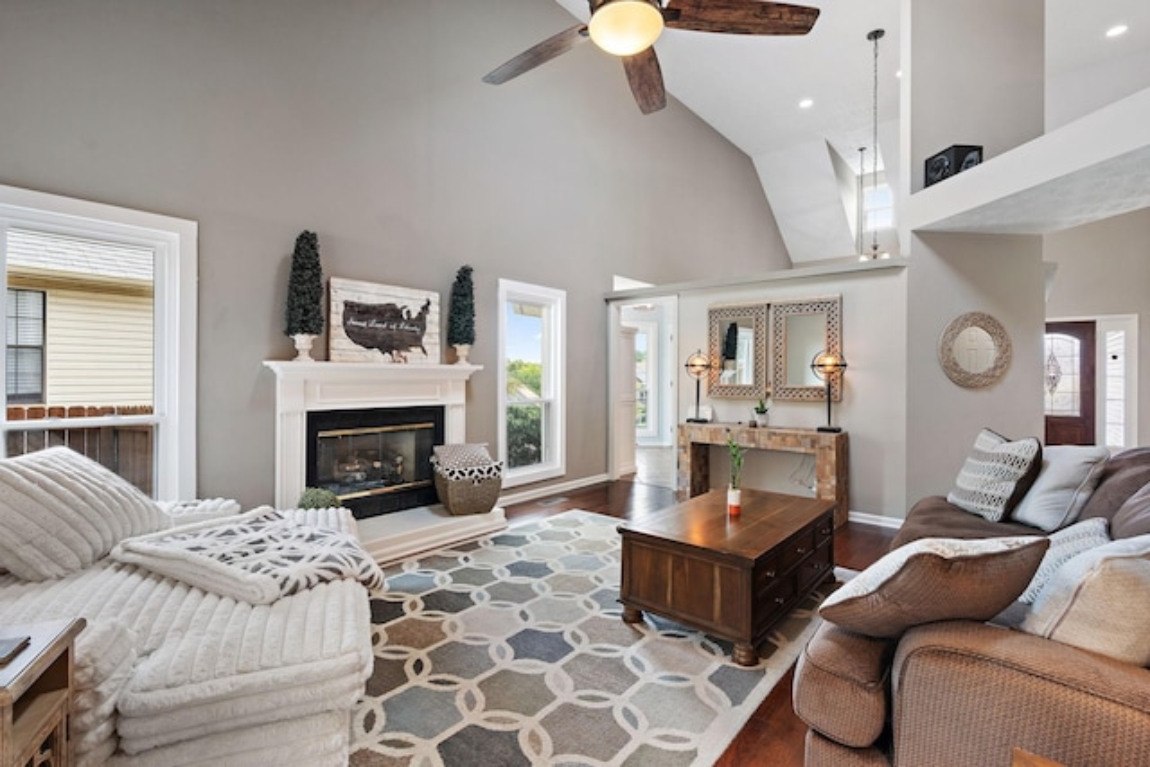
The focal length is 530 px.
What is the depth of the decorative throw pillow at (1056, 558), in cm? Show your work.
Edge pixels: (1018, 600), (1109, 528)
Real size ≈ 39.4 cm
Size in pixels = √((1109 − 1018)² + (600 − 528)²) = 116 px
Depth = focal length × real size ÷ size in pixels = 530 × 39.4 ÷ 116 = 180.0 cm
